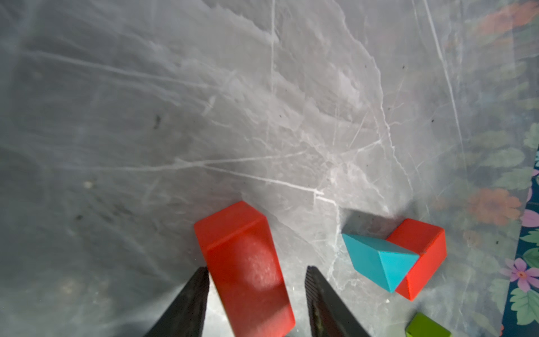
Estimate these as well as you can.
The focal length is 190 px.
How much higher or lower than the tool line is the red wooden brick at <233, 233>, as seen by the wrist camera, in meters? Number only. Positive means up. +0.030
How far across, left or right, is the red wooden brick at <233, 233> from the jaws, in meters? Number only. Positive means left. +0.013
